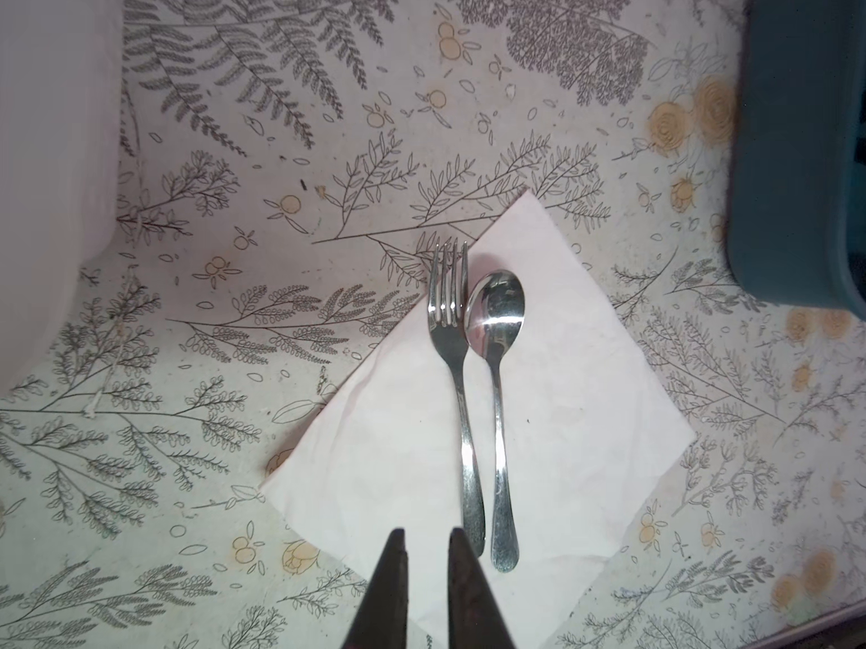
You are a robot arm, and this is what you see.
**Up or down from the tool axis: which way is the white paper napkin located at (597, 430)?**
down

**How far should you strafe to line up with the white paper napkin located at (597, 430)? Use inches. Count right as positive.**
4.1

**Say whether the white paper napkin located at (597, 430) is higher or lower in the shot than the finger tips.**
higher

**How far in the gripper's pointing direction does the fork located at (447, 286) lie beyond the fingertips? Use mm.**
127

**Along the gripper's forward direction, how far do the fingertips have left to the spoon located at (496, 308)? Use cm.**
11.7

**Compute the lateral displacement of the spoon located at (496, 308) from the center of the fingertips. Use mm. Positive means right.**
36

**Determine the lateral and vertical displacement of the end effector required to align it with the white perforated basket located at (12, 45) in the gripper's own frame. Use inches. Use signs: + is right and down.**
(-2.8, -3.9)

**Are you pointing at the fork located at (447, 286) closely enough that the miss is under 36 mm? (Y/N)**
Y

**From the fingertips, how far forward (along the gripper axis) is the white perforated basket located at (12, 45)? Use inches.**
0.7

